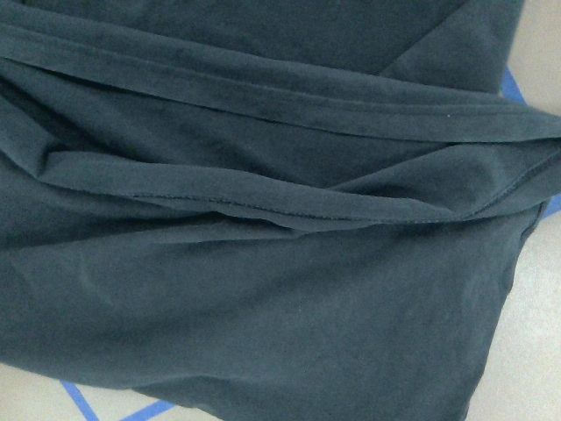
**Question:** Let me check the distance from the spot at pixel (x=25, y=257) to the spot at pixel (x=418, y=267).
A: 113.8 cm
B: 27.9 cm
C: 56.4 cm
D: 13.8 cm
**Answer:** B

**Question:** How far does the camera sit from the spot at pixel (x=238, y=200)?
A: 47.4 cm
B: 25.4 cm
**Answer:** B

**Question:** Checking: how far is the spot at pixel (x=456, y=101) from the spot at pixel (x=194, y=198)?
A: 6.2 cm
B: 29.1 cm
C: 17.4 cm
D: 10.4 cm
**Answer:** C

